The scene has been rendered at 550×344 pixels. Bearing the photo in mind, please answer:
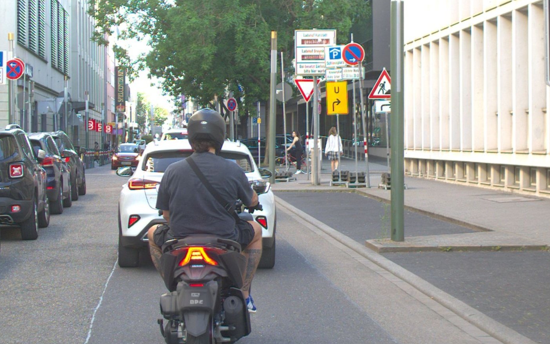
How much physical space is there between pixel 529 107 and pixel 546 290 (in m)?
15.7

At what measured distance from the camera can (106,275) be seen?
14.8 meters

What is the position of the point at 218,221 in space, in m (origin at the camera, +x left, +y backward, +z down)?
(0.36, -8.74, 0.32)

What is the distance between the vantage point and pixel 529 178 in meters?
29.9

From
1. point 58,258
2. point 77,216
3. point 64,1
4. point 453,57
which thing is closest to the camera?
point 58,258

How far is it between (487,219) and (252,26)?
110 feet

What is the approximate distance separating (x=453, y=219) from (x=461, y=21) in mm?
13933

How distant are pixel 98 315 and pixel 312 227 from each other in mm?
11463

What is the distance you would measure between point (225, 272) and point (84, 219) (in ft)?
52.2

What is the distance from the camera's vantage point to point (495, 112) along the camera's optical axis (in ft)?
107

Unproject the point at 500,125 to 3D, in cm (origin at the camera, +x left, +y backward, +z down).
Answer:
(-519, -3122, -106)

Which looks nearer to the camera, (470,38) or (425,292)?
(425,292)

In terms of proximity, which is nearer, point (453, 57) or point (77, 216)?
point (77, 216)

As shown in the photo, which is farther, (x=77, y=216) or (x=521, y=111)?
(x=521, y=111)

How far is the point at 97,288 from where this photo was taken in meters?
13.6

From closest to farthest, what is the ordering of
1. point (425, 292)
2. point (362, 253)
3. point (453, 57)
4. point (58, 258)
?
point (425, 292)
point (58, 258)
point (362, 253)
point (453, 57)

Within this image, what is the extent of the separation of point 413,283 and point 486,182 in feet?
62.5

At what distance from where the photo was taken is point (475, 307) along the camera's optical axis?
12.4 meters

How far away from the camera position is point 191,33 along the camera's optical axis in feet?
179

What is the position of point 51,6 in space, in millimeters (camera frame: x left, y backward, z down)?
(11422, -68624, -8378)

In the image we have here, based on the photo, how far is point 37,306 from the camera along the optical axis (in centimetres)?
1222

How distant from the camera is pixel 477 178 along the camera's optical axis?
3426 centimetres

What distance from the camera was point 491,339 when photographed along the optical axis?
10.7 meters
